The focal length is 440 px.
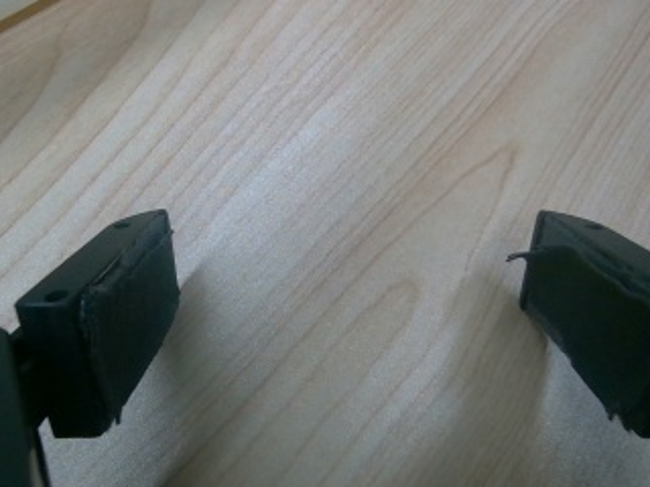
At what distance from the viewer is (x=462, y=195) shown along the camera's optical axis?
0.373 feet

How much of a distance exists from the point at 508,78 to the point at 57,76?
5.25 inches

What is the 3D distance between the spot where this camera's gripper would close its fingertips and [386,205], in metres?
0.014

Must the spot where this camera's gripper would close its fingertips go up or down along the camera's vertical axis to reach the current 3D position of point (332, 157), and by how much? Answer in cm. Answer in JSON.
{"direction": "up", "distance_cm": 2.5}

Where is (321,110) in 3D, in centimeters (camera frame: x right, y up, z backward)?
(-0.1, 3.8, -12.4)

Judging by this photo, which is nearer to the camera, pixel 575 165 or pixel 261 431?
pixel 261 431

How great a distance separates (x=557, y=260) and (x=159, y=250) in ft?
0.233

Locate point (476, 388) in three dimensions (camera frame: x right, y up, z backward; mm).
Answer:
(32, -31, -94)

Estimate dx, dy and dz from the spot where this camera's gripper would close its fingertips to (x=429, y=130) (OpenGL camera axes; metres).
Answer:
(0.021, 0.033, -0.010)

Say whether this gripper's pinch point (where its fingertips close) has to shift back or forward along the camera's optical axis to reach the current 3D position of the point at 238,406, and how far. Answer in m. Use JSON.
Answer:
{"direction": "back", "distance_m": 0.020}

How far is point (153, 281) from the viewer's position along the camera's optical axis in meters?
0.081

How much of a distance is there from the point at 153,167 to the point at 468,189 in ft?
0.271

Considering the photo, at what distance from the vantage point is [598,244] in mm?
68

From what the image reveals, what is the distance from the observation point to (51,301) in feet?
0.203

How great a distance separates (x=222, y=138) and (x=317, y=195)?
0.103ft

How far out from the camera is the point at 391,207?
112 millimetres

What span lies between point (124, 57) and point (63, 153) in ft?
0.120

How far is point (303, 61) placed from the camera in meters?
0.132

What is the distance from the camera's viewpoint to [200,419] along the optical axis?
0.090 meters

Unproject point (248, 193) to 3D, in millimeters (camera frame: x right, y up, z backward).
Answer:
(-20, 13, -113)

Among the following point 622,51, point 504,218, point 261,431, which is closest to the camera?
point 261,431

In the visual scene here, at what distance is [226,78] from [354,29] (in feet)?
0.143

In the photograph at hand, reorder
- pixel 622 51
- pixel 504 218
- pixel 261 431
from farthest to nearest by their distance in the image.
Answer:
pixel 622 51
pixel 504 218
pixel 261 431

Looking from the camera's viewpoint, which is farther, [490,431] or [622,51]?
[622,51]

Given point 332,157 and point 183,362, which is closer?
point 183,362

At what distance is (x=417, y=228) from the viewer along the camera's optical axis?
0.359 feet

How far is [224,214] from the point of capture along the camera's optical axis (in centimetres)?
11.0
